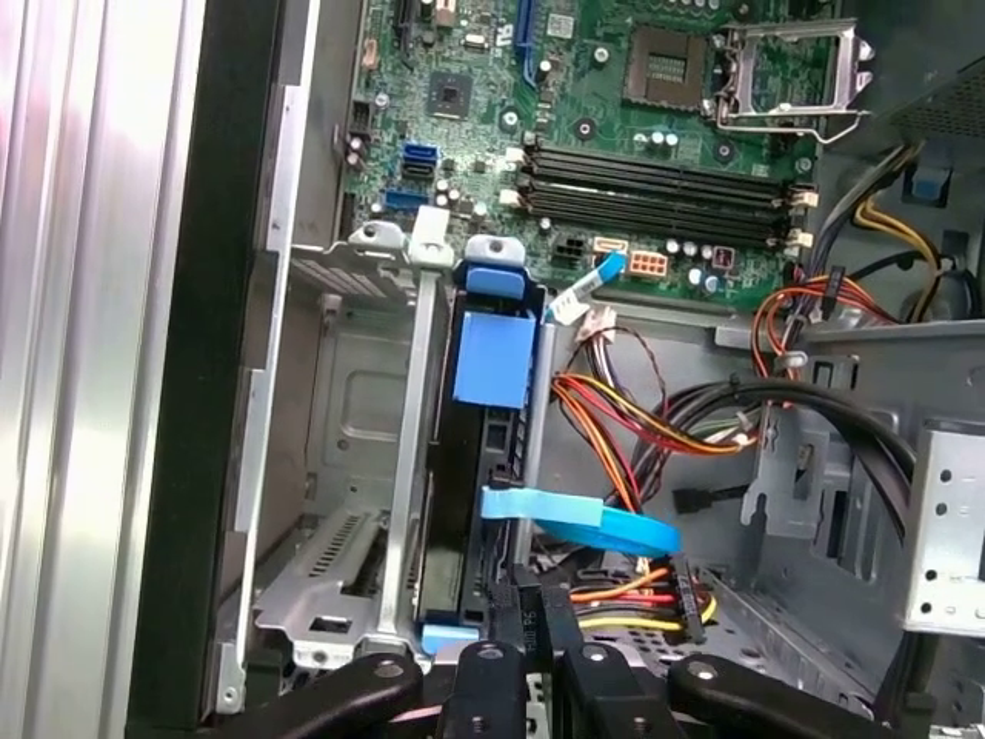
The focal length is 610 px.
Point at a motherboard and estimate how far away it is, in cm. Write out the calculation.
Pixel: (548, 122)
Opposite edges: (352, 115), (815, 158)
Apparent size = √((815 - 352)² + (158 - 115)²) = 465 px
True size ≈ 24.3 cm
Depth = focal length · true size / apparent size = 610 · 24.3 / 465 = 31.9 cm
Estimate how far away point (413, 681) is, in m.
0.101
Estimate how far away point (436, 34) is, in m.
0.310
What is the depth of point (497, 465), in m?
0.182
